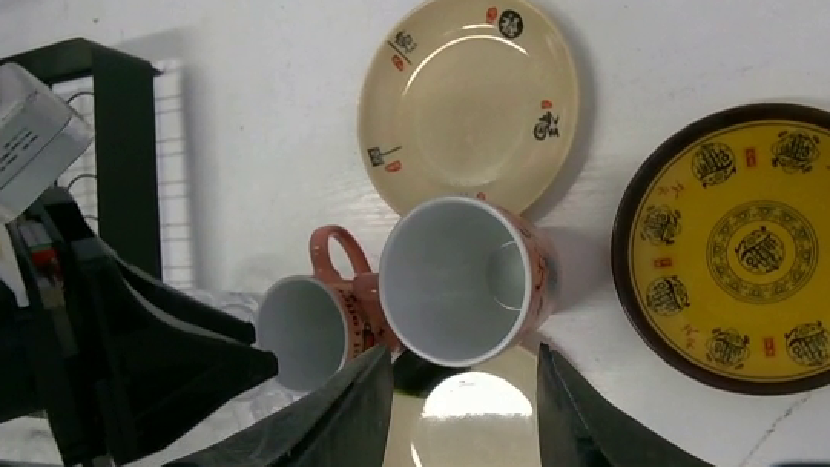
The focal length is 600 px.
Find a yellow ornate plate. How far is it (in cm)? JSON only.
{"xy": [769, 243], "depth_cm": 32.4}
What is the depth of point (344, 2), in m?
0.427
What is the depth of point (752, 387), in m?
0.322
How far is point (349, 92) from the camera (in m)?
0.429
